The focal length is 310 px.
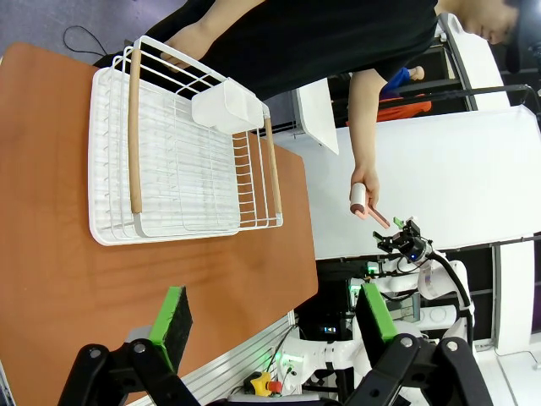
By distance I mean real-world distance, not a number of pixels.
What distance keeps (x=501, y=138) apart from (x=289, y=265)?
5.298 ft

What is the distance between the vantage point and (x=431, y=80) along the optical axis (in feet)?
10.782

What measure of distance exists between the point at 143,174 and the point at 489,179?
6.262 feet

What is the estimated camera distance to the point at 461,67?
9.487ft

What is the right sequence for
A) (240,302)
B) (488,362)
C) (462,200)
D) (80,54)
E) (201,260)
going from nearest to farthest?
(201,260), (240,302), (80,54), (462,200), (488,362)

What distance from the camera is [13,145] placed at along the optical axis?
0.304 m

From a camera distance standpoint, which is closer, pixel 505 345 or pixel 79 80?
pixel 79 80

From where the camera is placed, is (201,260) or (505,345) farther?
(505,345)

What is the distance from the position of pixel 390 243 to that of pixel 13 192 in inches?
38.51

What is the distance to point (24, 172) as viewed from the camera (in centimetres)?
31.8

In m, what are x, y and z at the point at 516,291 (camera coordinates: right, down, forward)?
(3.079, 1.046, 2.833)

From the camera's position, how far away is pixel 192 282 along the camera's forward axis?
598 mm

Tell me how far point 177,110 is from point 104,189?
26.7 centimetres

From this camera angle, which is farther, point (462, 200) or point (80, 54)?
point (462, 200)

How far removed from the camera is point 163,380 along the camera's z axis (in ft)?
0.274

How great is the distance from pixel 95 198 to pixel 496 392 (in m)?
3.895

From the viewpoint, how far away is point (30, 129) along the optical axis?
0.327 m

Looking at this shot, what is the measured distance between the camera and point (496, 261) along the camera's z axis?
306.5 centimetres

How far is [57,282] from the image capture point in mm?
344

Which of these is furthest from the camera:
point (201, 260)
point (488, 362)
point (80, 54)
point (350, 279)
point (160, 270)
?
point (488, 362)

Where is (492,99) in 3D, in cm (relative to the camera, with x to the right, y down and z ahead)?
(238.5, -116.1, 253.2)

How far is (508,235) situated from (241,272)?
1719 mm

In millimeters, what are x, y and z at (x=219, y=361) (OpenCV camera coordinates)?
(-139, 420, 758)
